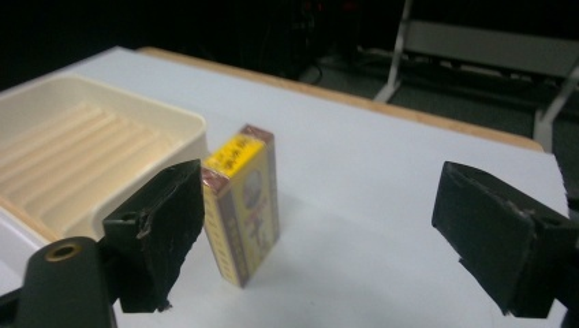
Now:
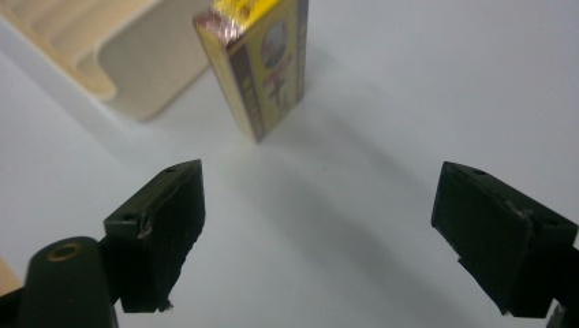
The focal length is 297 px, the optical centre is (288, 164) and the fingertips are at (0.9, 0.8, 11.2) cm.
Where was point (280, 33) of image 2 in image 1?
[256, 179]
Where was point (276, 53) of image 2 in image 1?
[254, 196]
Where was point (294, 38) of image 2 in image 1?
[267, 184]
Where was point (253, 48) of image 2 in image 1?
[236, 192]
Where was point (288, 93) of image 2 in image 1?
[267, 233]
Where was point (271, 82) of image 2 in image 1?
[251, 222]
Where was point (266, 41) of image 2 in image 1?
[246, 185]
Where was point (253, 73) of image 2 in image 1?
[236, 213]
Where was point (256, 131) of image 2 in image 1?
[240, 273]
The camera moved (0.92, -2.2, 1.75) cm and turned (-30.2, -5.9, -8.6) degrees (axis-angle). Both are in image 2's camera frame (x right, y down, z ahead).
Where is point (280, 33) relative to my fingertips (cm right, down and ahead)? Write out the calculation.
Match in image 1: (256, 179)
Lens distortion: small
With the camera's turn undone = (256, 179) rotated by (30.2, 5.9, 8.6) degrees = (296, 8)
Shift in y = 8 - 33 = -25 px
Pixels from centre = 8 - 164 = -156 px
Depth = (focal length * move down - pixels from centre * move ahead) / shift = (297 * (-2.2) - (-156) * 1.75) / (-25) = (-653.4 - (-273)) / (-25) = -380.4 / (-25) = 15.2 cm
Right of the camera = (x - centre x) * depth / focal length = (280 - 288) * 15.2 / 297 = -0.4 cm
Down from the camera = (y - centre y) * depth / focal length = (33 - 164) * 15.2 / 297 = -6.7 cm
Offset = (right, down, depth) - fingertips = (-0.4, -6.7, 15.2) - (0.9, 0.8, 11.2) = (-1.3, -7.5, 4.0) cm
If I closed now, would that point be between the fingertips? no
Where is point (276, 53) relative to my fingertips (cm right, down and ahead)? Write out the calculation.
Match in image 1: (254, 196)
Lens distortion: small
With the camera's turn undone = (254, 196) rotated by (30.2, 5.9, 8.6) degrees = (292, 29)
Shift in y = 29 - 53 = -24 px
Pixels from centre = 29 - 164 = -135 px
Depth = (focal length * move down - pixels from centre * move ahead) / shift = (297 * (-2.2) - (-135) * 1.75) / (-24) = (-653.4 - (-236.25)) / (-24) = -417.15 / (-24) = 17.4 cm
Right of the camera = (x - centre x) * depth / focal length = (276 - 288) * 17.4 / 297 = -0.7 cm
Down from the camera = (y - centre y) * depth / focal length = (53 - 164) * 17.4 / 297 = -6.5 cm
Offset = (right, down, depth) - fingertips = (-0.7, -6.5, 17.4) - (0.9, 0.8, 11.2) = (-1.6, -7.3, 6.2) cm
If I closed now, would that point be between the fingertips? no
